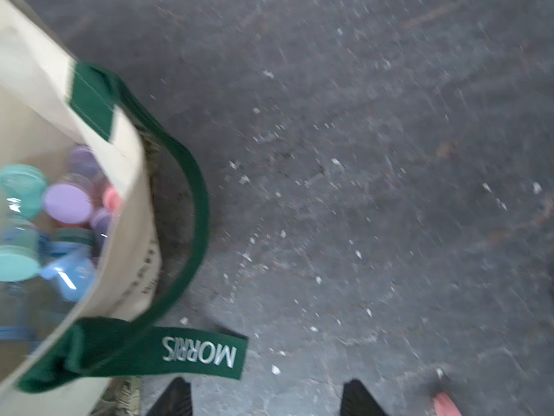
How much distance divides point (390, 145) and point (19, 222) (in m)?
0.412

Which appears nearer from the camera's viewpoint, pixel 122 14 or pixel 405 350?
pixel 405 350

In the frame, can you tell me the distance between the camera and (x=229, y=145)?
0.396m

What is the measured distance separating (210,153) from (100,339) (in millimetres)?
261

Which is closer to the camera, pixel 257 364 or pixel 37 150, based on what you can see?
pixel 257 364

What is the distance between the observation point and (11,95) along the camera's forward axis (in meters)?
0.301

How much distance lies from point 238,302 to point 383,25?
379 mm

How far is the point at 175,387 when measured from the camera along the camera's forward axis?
8.3 cm

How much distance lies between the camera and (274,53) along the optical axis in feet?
1.400

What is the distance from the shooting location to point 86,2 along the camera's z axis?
19.97 inches

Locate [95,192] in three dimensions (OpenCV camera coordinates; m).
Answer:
(-0.203, -0.016, 0.341)

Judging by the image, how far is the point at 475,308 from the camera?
0.305 m

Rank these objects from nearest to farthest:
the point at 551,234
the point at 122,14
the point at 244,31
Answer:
1. the point at 551,234
2. the point at 244,31
3. the point at 122,14

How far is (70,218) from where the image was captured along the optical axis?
1.060ft

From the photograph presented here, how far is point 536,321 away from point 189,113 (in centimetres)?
44.6

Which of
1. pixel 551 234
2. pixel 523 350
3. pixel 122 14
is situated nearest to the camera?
pixel 523 350

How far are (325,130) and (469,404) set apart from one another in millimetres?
302

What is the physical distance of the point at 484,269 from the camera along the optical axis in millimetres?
314

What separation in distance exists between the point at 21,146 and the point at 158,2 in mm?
298

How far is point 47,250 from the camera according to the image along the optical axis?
11.86 inches

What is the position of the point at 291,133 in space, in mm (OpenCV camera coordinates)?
(17, -86, 388)

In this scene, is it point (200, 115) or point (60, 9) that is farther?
point (60, 9)

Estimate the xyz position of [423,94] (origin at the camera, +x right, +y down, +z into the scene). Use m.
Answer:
(0.177, -0.127, 0.379)
